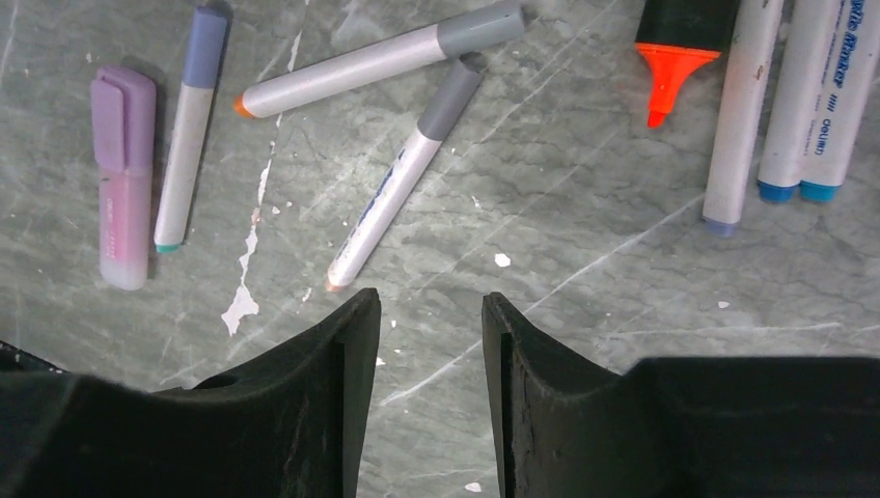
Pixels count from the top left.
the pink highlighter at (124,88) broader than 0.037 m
no
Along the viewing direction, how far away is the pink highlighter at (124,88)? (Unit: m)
~0.190 m
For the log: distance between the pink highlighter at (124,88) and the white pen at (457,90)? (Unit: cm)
~14.3 cm
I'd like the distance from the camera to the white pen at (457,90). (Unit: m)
~0.173 m
